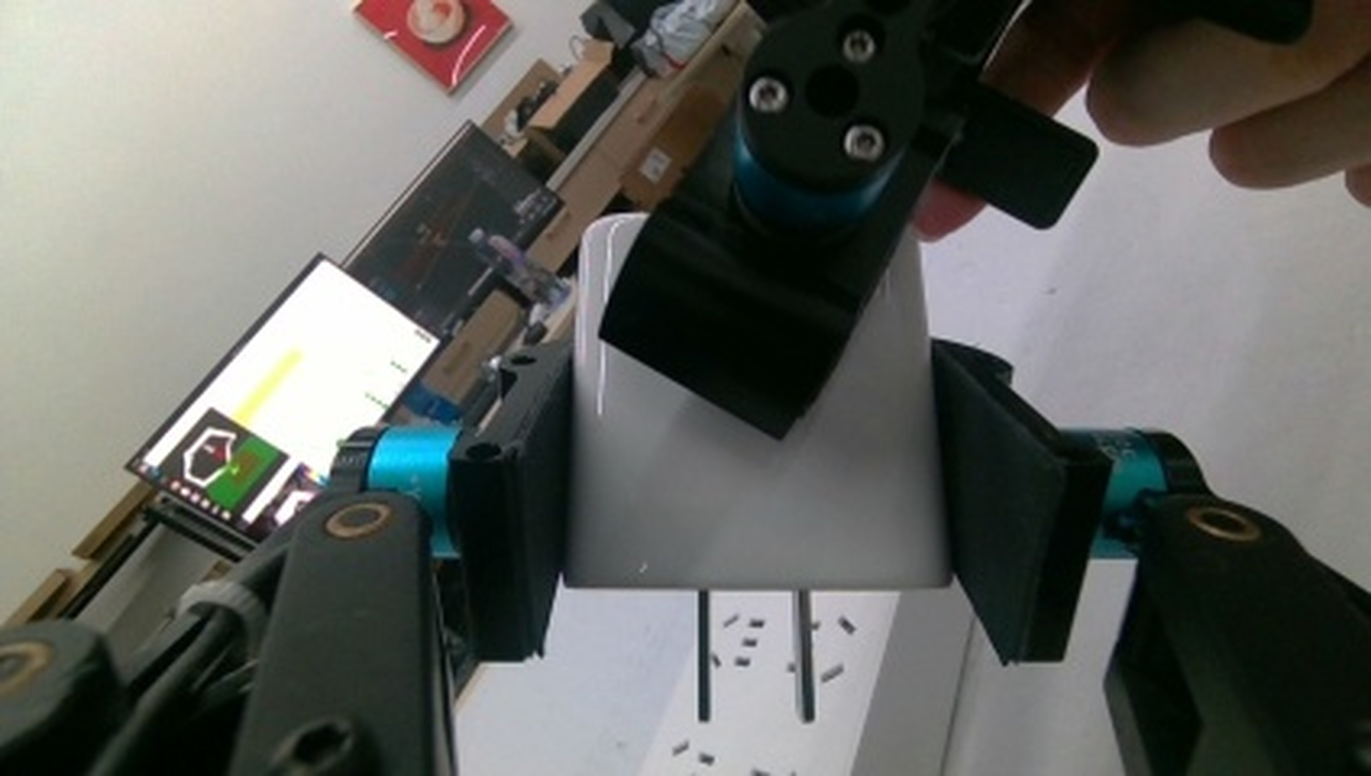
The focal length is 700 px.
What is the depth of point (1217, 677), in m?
0.05
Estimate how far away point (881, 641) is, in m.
0.18
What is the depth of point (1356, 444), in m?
0.15
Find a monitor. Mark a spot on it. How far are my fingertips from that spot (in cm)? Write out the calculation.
Where the fingertips would meet: at (749, 427), depth ≈ 11.2 cm
Monitor: at (324, 360), depth ≈ 160.8 cm
Ahead = object depth - fingertip depth = 160.8 - 11.2 = 149.6 cm
Right of the fingertips ≈ -83.6 cm
Down from the fingertips ≈ -6.4 cm
Total distance = √(ahead² + right² + down²) = √(149.6² + (-83.6)² + (-6.4)²) = 171.5 cm
